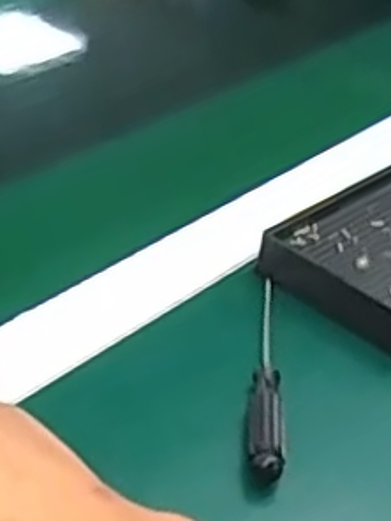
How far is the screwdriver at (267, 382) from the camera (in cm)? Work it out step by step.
Edges: (265, 278), (264, 486)
Real size parallel to the image plane ≈ 8.9 cm
Size in pixels = √((265 − 264)² + (486 − 278)²) = 208 px
Focal length ≈ 990 px
Distance = focal length × real size / size in pixels = 990 × 8.9 / 208 = 42.4 cm
